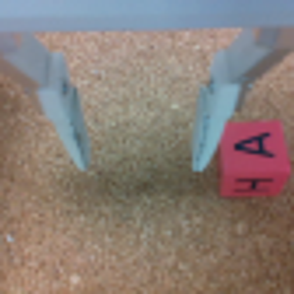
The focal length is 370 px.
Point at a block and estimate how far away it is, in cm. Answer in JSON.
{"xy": [257, 162], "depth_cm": 20.3}
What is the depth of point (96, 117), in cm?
27.1
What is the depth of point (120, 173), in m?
0.247
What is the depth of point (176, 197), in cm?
23.5
